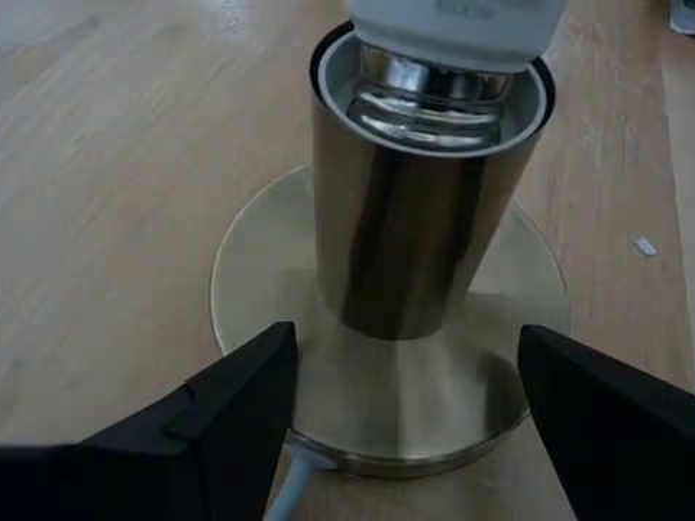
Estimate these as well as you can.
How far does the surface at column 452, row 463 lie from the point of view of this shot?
0.112 m
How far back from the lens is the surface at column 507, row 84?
0.075 m
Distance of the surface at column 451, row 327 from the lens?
0.124 m
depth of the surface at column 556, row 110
0.198 m
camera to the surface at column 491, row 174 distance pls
0.078 m
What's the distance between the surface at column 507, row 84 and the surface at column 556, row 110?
0.143 m
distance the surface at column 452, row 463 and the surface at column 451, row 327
0.034 m
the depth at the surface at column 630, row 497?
0.067 m
